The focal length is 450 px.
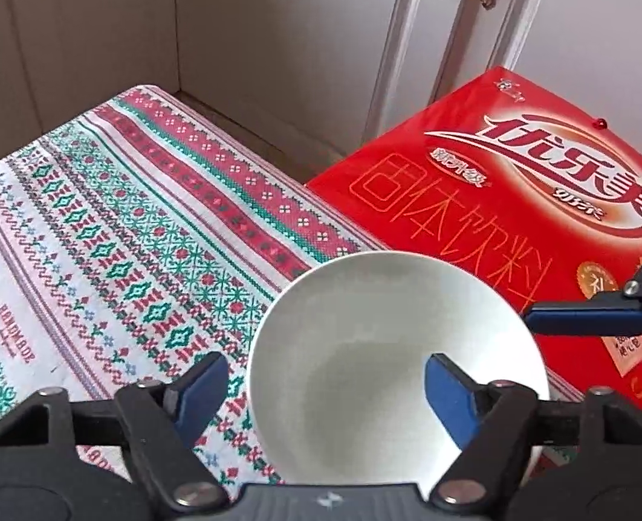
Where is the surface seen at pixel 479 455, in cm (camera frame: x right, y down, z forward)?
(2.7, 3.3, 6.8)

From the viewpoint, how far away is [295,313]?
169 millimetres

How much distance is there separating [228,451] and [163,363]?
0.052 meters

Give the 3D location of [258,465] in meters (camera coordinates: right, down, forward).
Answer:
(-0.027, 0.086, 0.176)

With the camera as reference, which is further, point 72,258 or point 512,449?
point 72,258

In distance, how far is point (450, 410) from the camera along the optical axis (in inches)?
4.70

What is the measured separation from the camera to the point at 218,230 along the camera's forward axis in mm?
247

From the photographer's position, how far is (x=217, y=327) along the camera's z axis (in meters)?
0.213

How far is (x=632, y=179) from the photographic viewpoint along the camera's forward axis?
364 millimetres

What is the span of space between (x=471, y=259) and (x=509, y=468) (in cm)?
21.9

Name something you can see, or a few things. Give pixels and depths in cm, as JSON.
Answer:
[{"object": "white bowl", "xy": [395, 363], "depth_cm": 18.1}, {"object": "red box", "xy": [545, 186], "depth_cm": 32.8}]

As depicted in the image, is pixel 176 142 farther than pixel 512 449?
Yes

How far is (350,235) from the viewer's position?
10.12 inches

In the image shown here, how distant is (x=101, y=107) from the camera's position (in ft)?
1.005

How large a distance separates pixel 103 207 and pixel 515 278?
10.19 inches

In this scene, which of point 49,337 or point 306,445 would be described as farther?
point 49,337

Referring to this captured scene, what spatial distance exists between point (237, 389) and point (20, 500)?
0.148 meters

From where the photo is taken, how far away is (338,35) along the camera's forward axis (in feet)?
2.220
